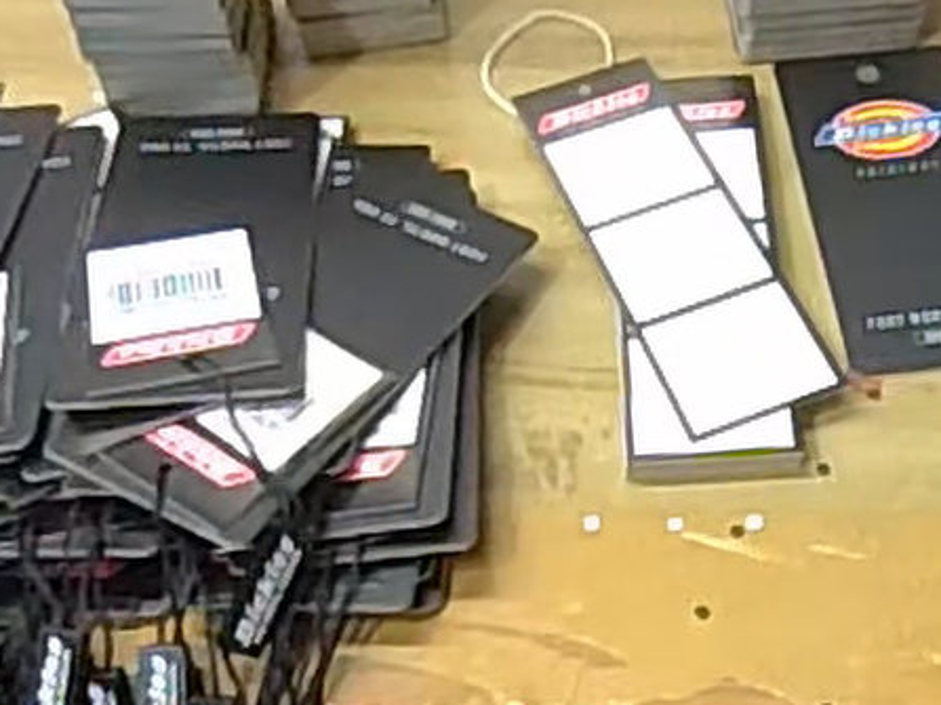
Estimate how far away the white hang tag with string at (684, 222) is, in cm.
38.2
